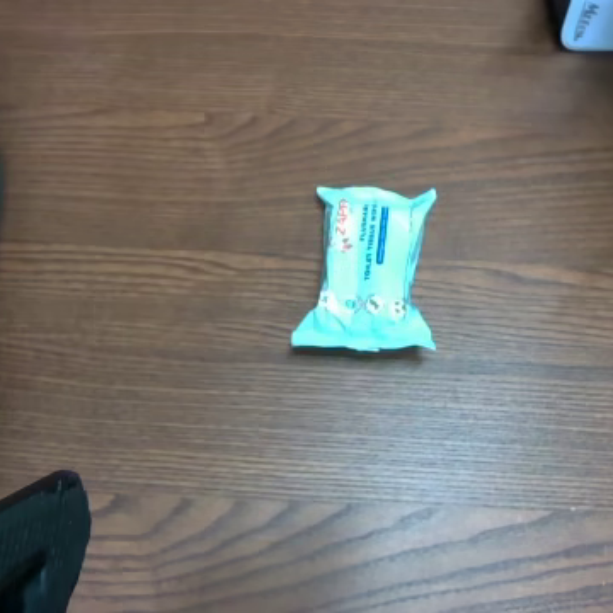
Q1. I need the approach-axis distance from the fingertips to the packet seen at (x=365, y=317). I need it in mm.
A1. 232 millimeters forward.

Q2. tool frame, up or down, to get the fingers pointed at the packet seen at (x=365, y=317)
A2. Down.

